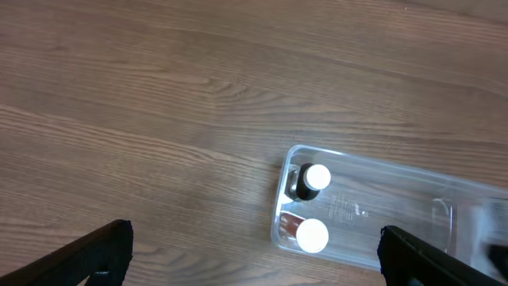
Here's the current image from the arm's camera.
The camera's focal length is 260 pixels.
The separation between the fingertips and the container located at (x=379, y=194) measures 39.4 centimeters.
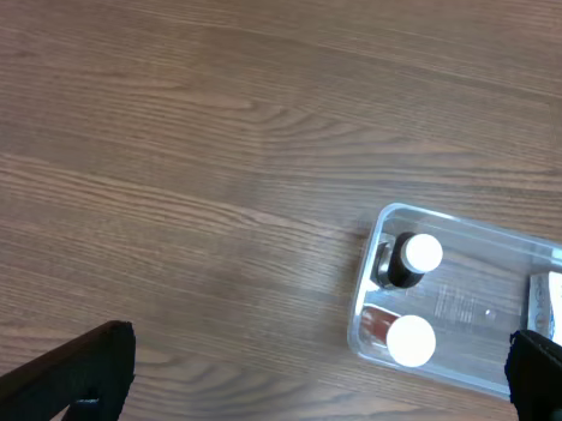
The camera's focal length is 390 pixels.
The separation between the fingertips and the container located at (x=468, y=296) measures 36.7 centimeters.
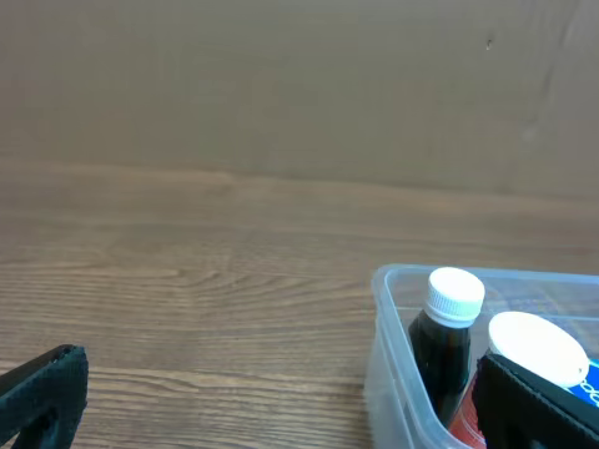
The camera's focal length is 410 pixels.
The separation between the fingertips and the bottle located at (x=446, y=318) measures 15.2 centimeters.
